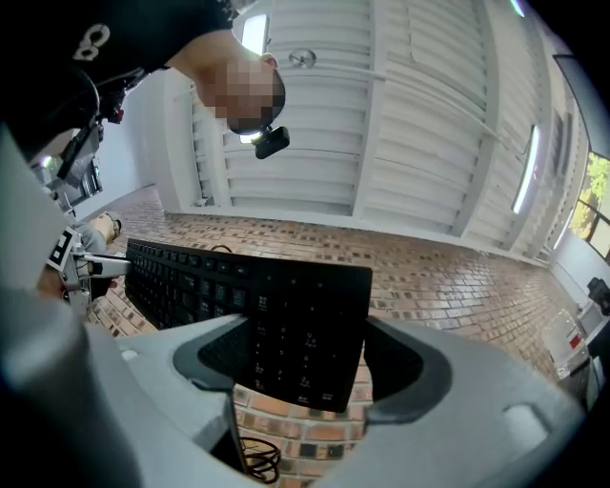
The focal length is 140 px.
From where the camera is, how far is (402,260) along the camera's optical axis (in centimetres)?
87.0

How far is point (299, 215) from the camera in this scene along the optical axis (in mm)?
1339

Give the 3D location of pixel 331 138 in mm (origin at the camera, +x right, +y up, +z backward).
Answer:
(241, 1039, -1193)

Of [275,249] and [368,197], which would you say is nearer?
[275,249]

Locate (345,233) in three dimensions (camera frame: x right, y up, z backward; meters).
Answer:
(0.314, 0.106, -1.126)

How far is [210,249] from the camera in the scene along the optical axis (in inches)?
33.25

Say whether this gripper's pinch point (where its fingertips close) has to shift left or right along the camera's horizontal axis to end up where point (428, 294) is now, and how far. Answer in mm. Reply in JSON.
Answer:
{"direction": "right", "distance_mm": 683}

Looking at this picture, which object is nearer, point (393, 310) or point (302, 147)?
point (393, 310)

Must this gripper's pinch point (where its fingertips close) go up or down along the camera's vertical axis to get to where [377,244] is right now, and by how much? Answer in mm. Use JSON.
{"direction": "up", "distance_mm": 67}

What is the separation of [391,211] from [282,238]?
1317mm

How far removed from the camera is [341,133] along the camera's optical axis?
3.790 feet

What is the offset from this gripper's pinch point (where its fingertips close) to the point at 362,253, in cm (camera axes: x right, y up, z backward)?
(38.0, 0.8, -81.0)

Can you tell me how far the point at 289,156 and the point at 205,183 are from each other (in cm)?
115.3

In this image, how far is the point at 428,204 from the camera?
1385 mm

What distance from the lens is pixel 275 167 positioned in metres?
1.412

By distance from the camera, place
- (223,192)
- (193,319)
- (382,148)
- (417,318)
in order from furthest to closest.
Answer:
(223,192), (382,148), (417,318), (193,319)

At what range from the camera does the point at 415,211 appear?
146.3 centimetres

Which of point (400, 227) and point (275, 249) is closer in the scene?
point (275, 249)

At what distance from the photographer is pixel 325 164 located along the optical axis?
4.419 ft

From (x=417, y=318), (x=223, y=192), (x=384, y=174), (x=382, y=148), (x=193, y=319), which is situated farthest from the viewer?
(x=223, y=192)

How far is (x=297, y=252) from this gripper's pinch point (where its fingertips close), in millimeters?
780

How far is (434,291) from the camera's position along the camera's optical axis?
650 millimetres

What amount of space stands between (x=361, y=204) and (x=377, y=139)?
2.024 feet

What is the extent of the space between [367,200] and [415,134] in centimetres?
86.7

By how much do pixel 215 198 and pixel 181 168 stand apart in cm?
55.5

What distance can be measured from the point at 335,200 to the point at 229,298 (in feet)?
5.250

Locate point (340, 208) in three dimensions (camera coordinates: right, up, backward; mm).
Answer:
(394, 435, -1593)
